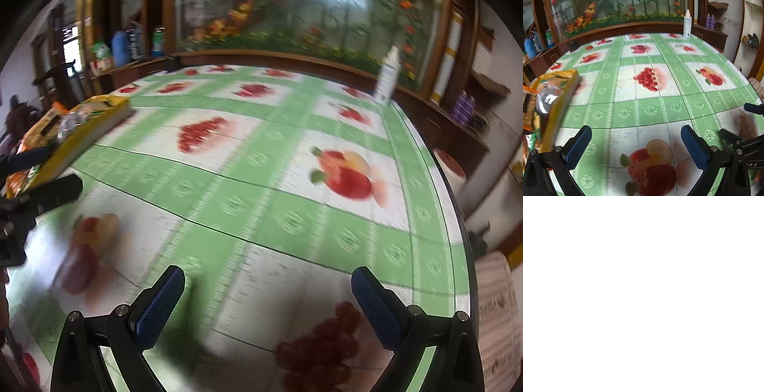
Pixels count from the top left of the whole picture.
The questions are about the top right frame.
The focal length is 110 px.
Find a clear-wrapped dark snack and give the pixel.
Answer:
[547,98]

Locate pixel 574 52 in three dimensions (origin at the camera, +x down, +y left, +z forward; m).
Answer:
(-0.253, 0.382, 0.459)

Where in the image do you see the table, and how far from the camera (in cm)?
(651, 109), 19.3 cm

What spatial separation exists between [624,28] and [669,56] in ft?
3.25

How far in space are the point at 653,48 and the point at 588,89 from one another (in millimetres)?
289

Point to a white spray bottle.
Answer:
(687, 24)

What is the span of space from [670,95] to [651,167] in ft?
0.46

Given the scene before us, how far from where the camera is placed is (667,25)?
103.7 centimetres

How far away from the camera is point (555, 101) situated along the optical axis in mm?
154

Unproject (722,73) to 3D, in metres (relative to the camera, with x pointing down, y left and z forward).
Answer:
(-0.078, -0.260, 0.270)

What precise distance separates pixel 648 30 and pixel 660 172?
4.298 ft

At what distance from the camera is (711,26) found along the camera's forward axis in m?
0.93

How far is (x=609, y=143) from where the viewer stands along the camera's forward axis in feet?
0.49

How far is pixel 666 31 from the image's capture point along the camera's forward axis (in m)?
1.10

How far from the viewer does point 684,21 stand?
1.431 feet

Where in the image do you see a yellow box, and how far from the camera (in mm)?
[560,92], 163 mm

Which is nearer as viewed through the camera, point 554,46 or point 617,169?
point 617,169

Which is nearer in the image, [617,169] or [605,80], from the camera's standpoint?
[617,169]

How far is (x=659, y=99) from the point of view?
0.21 m

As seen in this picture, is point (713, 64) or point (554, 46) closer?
point (713, 64)

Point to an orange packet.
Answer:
(524, 106)

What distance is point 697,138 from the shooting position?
8.2cm
